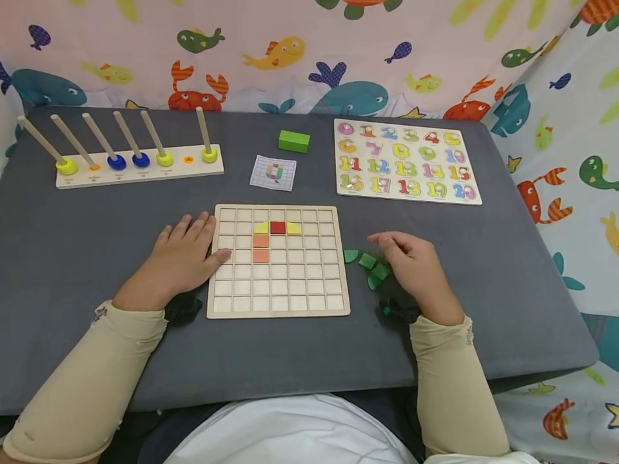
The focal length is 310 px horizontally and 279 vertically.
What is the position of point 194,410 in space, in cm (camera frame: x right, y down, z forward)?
(-17.8, 30.7, 47.7)

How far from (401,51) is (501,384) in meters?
0.802

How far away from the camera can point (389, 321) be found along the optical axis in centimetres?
48.8

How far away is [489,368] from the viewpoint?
1.657 ft

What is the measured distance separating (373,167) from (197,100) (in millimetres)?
407

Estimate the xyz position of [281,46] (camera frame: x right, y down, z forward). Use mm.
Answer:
(-52, -376, 568)

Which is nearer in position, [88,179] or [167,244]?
[167,244]

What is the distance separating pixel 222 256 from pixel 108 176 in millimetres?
287

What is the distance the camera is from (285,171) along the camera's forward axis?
0.627 meters

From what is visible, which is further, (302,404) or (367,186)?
(367,186)

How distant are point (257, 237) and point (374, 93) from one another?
44.6 centimetres

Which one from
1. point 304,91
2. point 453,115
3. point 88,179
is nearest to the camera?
point 88,179

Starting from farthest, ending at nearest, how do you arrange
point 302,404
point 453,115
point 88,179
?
point 453,115 → point 88,179 → point 302,404

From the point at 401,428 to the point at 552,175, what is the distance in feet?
1.920

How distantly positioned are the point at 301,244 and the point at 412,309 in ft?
0.694

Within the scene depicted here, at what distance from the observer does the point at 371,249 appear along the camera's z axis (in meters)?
0.559

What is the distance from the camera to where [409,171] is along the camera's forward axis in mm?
666

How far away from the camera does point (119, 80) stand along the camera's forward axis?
1.989 feet

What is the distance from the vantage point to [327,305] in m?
0.501

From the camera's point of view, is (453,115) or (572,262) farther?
(453,115)

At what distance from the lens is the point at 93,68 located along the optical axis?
572 mm

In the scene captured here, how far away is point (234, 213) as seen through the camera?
0.562 meters

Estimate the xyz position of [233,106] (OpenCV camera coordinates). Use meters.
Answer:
(-0.169, -0.309, 0.686)
